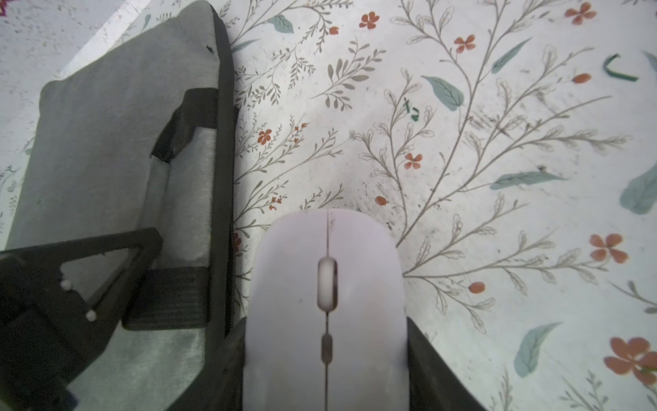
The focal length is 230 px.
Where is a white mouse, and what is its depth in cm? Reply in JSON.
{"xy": [311, 369], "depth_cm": 7.0}
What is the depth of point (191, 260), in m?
0.161
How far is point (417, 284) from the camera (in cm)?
13.9
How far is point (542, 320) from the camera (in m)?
0.116
